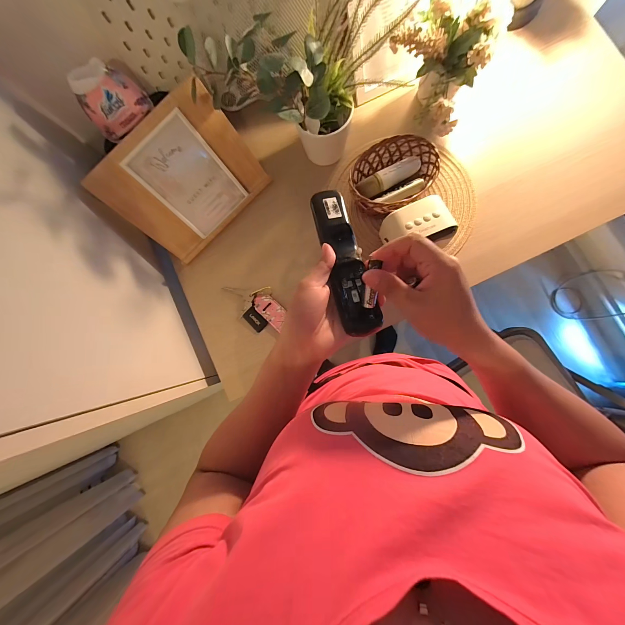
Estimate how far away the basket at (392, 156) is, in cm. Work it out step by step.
Endpoints: (352, 195), (437, 149)
Physical span ≈ 18.2 cm
Apparent span = √((437 − 352)² + (195 − 149)²) = 97 px
Focal length ≈ 270 px
Distance = focal length × physical span / apparent span = 270 × 18.2 / 97 = 50.7 cm
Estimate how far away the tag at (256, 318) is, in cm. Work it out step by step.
Endpoints: (245, 310), (263, 329)
Physical span ≈ 5.3 cm
Apparent span = √((263 − 245)² + (329 − 310)²) = 26 px
Distance = focal length × physical span / apparent span = 270 × 5.3 / 26 = 55.0 cm
